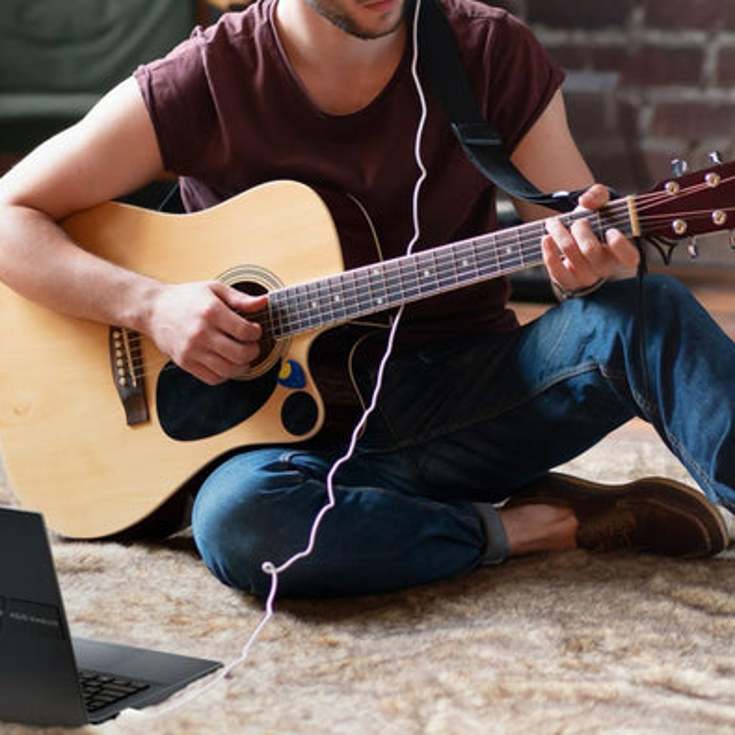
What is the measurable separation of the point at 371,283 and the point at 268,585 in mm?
355

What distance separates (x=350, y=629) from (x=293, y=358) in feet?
1.06

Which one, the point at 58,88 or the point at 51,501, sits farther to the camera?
the point at 58,88

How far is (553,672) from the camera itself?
1.96m

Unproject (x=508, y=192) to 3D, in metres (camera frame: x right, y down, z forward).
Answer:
(0.15, -0.19, 2.15)

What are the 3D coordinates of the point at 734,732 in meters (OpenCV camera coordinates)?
(0.33, 0.33, 1.81)

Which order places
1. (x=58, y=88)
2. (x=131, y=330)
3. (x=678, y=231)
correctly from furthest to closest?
(x=58, y=88) > (x=131, y=330) > (x=678, y=231)

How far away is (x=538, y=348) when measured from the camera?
2.24m

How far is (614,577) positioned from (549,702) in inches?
16.1

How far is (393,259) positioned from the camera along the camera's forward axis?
2184mm

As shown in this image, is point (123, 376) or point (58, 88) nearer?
point (123, 376)

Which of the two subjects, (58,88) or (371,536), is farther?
(58,88)

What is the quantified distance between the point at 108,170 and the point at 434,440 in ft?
1.65

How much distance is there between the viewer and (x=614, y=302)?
216 cm

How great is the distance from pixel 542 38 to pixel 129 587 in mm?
2494

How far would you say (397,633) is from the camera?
2.09 meters

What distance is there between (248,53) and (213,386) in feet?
1.30

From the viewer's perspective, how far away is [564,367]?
7.23ft

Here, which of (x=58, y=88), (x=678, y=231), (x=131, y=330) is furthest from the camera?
(x=58, y=88)

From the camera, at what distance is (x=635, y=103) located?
4.39 meters

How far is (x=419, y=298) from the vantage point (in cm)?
216

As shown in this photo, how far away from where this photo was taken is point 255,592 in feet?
7.24

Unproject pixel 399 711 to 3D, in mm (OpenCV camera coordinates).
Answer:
(30, 325, 1863)
